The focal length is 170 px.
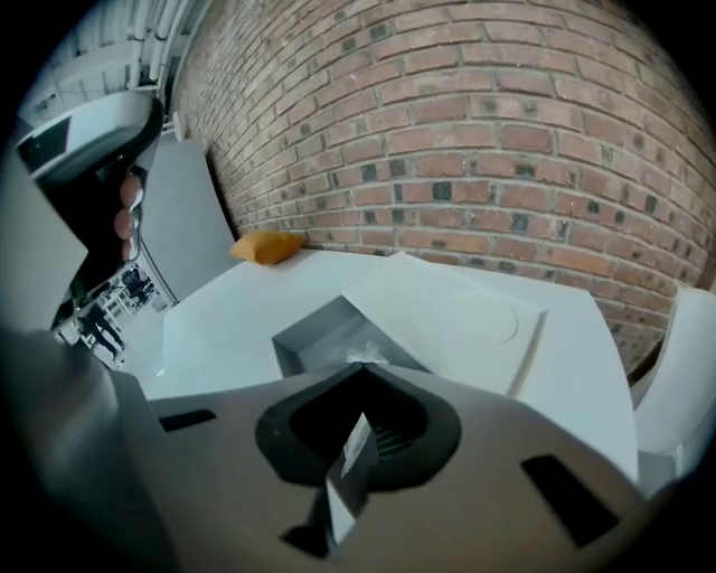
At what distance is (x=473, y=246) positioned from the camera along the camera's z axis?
1.174 feet

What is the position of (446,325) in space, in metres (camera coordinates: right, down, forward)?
(0.089, 0.046, 0.167)

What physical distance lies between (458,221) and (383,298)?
11.06 inches

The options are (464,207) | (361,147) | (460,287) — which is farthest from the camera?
(361,147)

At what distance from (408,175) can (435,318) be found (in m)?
0.334

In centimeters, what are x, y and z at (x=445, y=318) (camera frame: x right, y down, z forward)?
(9.2, 4.1, 17.4)

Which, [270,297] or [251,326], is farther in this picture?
[270,297]

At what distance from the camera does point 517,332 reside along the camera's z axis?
0.134 meters

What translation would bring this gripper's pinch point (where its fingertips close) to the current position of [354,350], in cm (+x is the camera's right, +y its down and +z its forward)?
(-0.6, 4.8, 12.9)

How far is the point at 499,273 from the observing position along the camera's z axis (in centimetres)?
32.8

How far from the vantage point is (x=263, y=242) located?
0.511 metres

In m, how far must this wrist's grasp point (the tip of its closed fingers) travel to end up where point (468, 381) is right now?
0.100

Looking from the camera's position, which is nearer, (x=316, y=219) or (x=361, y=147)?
(x=361, y=147)

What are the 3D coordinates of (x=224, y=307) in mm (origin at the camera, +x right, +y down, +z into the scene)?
(-404, 74, 408)

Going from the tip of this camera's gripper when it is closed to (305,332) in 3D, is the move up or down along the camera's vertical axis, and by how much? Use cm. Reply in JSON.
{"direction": "down", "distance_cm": 2.4}

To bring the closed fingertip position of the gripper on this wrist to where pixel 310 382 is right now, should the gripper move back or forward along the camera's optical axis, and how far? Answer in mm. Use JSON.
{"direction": "back", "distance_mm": 32}

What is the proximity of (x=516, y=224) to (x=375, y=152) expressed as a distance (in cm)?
36.0

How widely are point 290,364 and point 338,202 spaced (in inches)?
17.80

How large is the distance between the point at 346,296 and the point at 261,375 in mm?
189

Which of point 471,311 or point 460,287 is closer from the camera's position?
point 471,311

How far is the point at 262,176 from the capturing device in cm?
58.0

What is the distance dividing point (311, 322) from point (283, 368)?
0.079 metres

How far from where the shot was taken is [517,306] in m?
0.159

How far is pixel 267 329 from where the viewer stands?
0.313m

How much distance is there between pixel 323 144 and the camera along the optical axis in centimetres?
39.3

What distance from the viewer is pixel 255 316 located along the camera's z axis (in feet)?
1.165

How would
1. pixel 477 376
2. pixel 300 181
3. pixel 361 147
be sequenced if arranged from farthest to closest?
pixel 300 181, pixel 361 147, pixel 477 376
